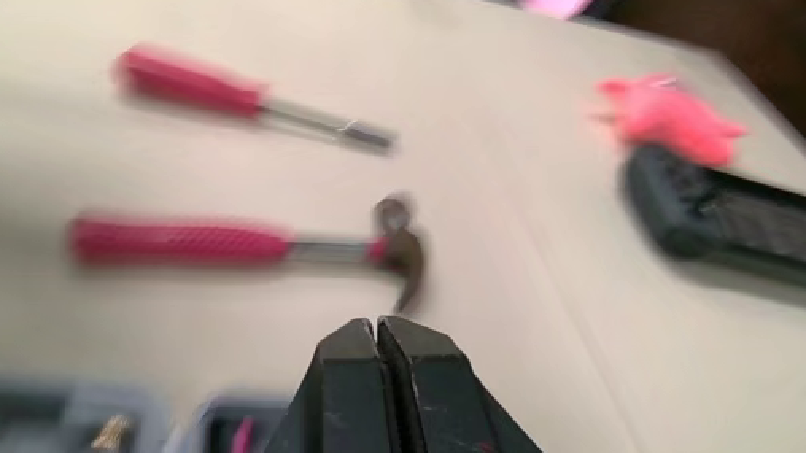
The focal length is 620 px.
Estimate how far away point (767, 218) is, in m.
0.422
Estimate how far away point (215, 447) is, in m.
0.223
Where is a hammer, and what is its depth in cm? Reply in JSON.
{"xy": [102, 240], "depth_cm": 27.5}
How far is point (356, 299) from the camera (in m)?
0.307
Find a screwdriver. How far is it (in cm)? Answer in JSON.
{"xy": [151, 72], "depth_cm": 35.4}
